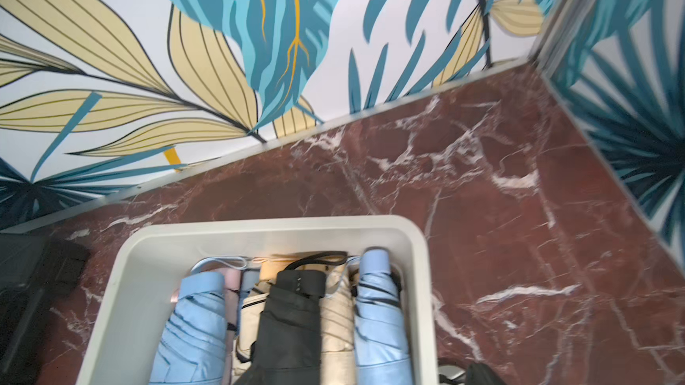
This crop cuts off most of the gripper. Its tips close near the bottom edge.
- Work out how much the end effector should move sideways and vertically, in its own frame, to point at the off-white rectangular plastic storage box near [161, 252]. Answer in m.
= left: 0.178, down: 0.034
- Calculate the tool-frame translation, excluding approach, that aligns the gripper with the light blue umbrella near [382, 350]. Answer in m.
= right: 0.012, down: 0.097
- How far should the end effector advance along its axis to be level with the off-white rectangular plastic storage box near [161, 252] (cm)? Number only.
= 13.1
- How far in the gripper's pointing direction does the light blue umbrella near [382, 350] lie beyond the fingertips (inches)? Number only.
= 3.6
